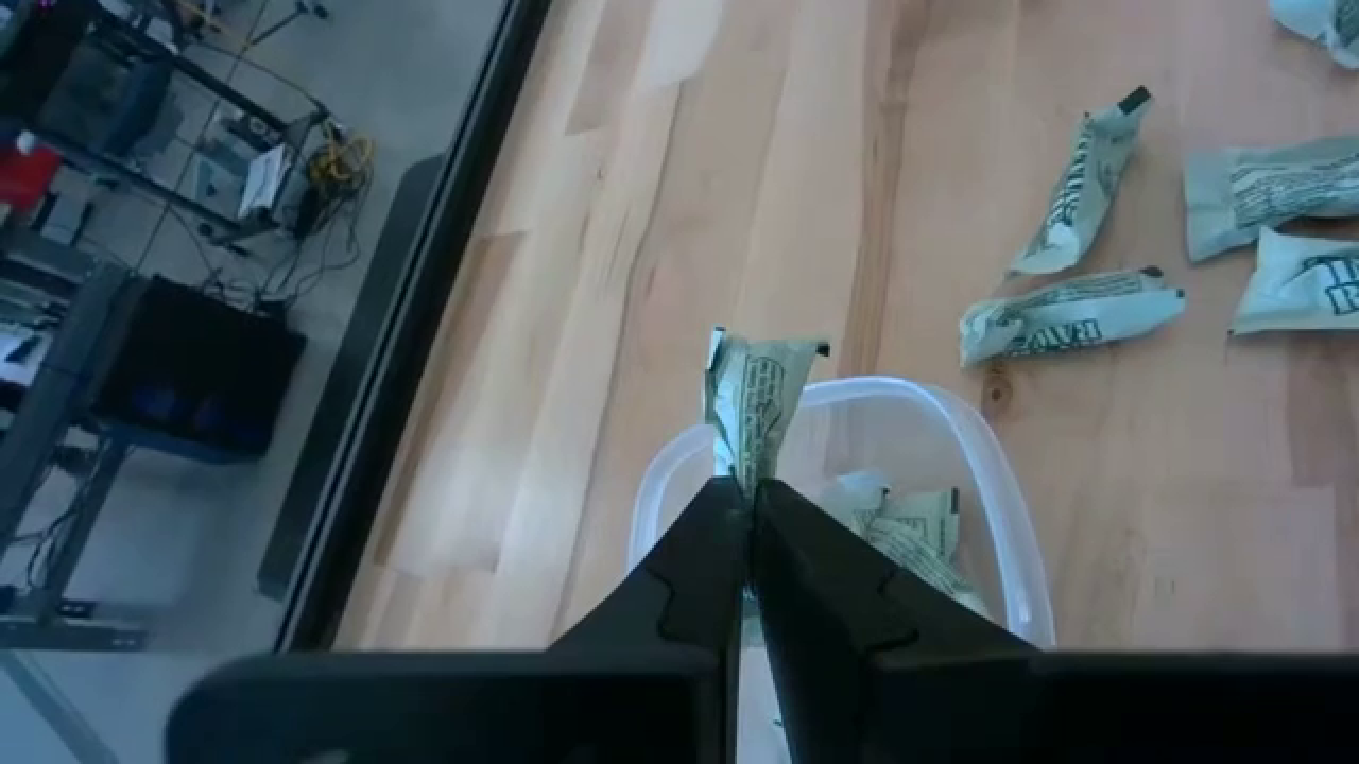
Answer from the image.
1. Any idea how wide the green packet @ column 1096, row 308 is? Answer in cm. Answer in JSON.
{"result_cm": 1.7}
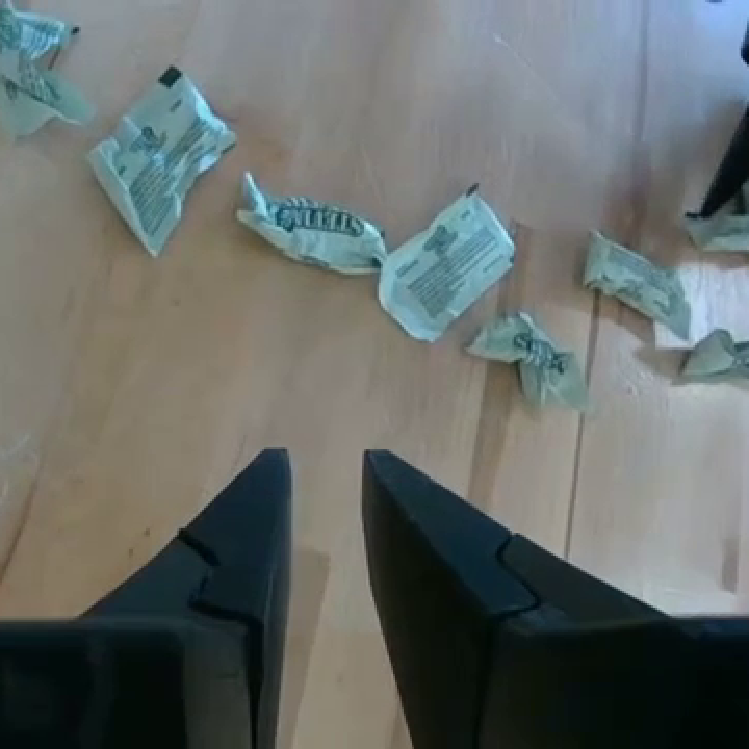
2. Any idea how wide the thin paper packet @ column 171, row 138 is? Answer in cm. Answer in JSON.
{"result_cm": 2.8}
